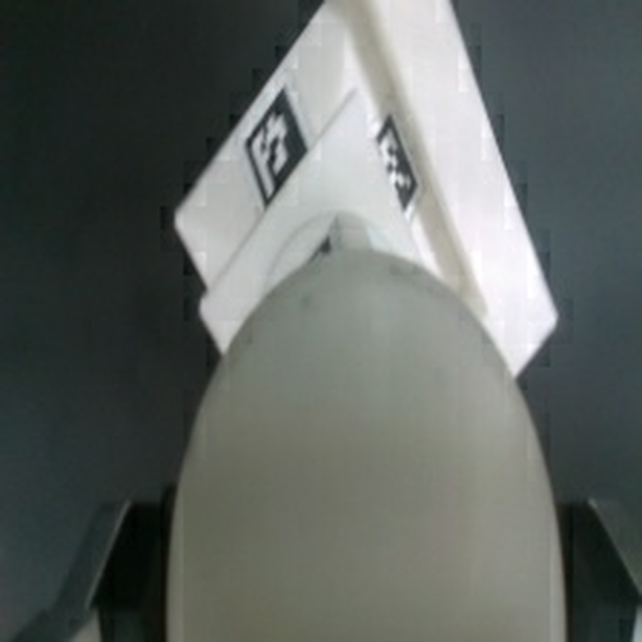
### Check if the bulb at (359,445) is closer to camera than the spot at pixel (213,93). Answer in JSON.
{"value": true}

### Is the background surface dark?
Yes, it is dark.

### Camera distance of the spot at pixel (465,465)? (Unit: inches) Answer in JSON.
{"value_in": 2.7}

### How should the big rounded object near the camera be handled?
Hold it gently but securely, since its smooth, curved surface could slip.

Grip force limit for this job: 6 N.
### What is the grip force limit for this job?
The grip force limit is 6 N.

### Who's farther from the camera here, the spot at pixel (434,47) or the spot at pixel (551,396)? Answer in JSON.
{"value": "spot at pixel (551,396)"}

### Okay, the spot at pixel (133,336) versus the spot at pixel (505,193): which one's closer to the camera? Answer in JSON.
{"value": "spot at pixel (505,193)"}

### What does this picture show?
A large, smooth, whitish rounded object sits close to the camera, in front of flat white pieces with black-and-white square markers on a dark surface.

